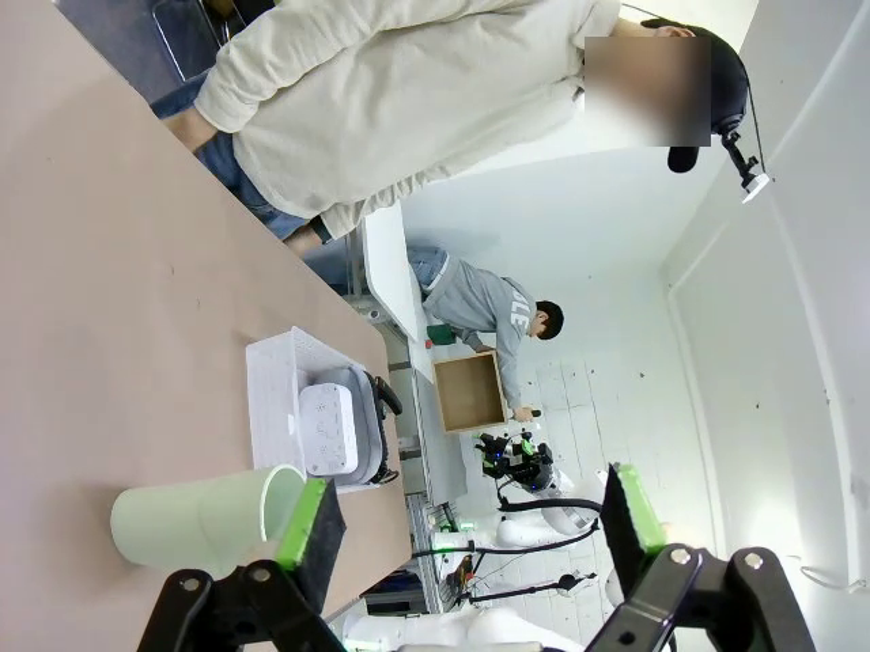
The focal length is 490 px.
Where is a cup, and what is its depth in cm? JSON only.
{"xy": [204, 523], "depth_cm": 29.3}
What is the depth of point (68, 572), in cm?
25.5
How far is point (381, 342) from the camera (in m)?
1.256
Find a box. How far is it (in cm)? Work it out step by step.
Pixel: (466, 381)
Edges: (463, 358), (476, 429)
Size in the image = √((476 − 463)² + (429 − 358)²) = 72 px
Real size ≈ 35.1 cm
Distance = focal length × real size / size in the image = 490 × 35.1 / 72 = 238.9 cm
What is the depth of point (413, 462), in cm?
211.6
